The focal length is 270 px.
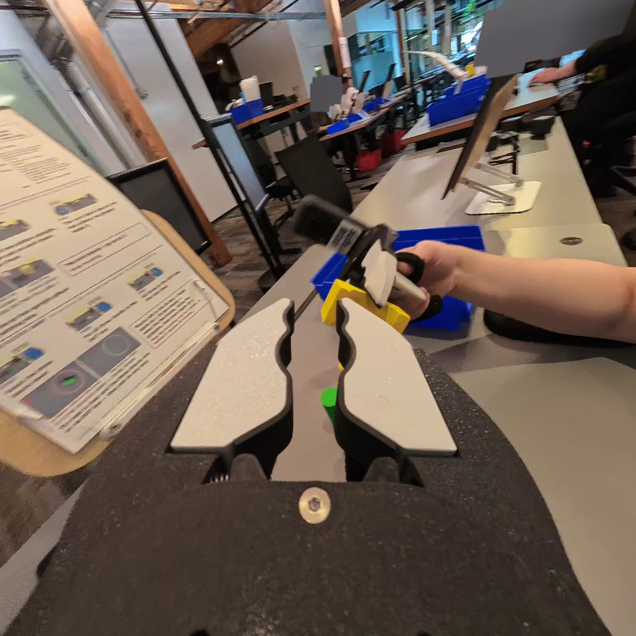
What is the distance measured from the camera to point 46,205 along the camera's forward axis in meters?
0.357

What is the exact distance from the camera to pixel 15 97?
272.3 cm

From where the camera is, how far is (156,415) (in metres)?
0.069

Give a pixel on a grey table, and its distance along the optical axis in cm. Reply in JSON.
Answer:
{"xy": [537, 406], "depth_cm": 33.9}

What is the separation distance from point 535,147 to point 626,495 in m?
1.368

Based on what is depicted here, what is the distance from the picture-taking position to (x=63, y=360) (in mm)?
329

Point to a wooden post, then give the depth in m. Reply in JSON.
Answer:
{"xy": [113, 89], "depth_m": 2.184}

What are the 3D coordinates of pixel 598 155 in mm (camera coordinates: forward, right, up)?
(1617, 1700, 987)

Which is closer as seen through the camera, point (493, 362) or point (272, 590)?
point (272, 590)

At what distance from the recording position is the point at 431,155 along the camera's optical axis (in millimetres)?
1498

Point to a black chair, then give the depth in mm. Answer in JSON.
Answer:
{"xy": [316, 172], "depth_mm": 1463}

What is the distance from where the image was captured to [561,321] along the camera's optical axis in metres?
0.328

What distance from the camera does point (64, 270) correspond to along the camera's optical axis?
1.141ft

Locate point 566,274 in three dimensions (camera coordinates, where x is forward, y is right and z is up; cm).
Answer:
(31.3, 29.2, 5.1)

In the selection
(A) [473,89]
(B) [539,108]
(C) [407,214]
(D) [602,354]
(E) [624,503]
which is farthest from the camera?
(A) [473,89]

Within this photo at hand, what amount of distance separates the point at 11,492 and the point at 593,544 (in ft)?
8.098

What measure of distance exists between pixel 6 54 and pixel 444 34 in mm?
6437

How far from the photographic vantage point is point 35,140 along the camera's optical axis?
389 millimetres

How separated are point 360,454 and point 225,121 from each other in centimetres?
115.6

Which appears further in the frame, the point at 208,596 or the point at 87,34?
the point at 87,34
